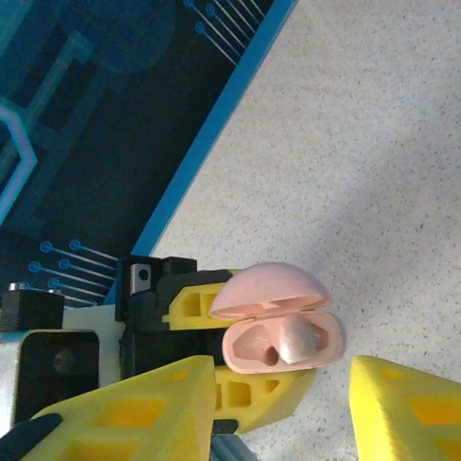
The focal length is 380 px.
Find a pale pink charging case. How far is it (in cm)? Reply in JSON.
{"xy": [267, 295], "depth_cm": 13.4}
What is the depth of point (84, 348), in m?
0.142
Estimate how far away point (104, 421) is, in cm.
6.6
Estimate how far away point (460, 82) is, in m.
0.417
